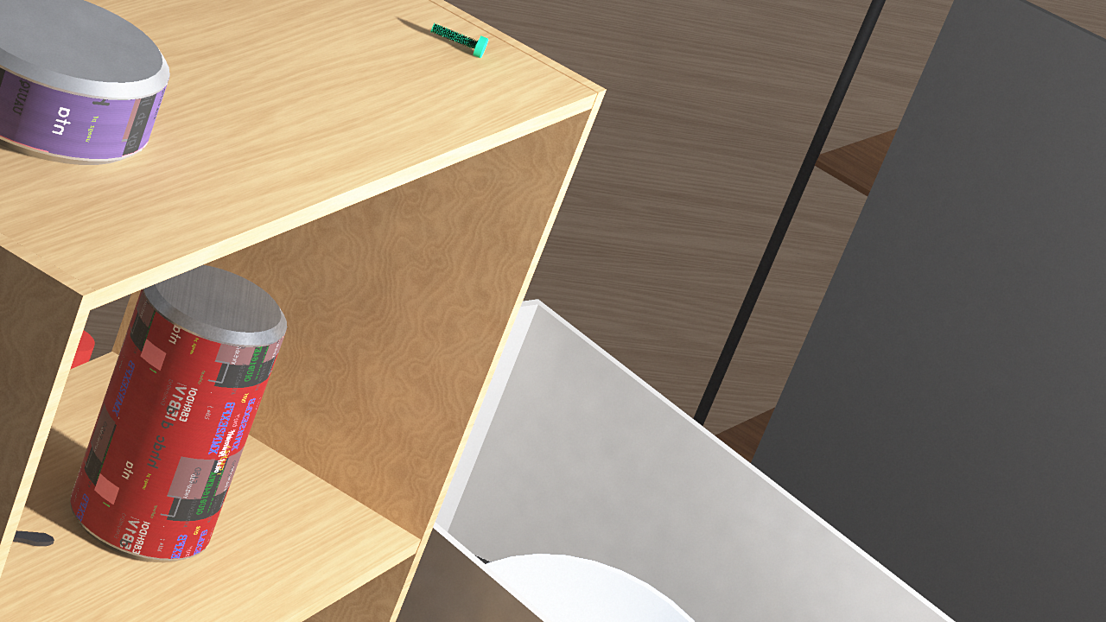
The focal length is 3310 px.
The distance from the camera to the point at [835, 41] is 6.38 m.
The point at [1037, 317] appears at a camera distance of 1.87 m.
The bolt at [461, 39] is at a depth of 1.47 m.
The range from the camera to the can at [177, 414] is 1.45 m.
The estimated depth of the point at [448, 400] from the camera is 1.56 m.
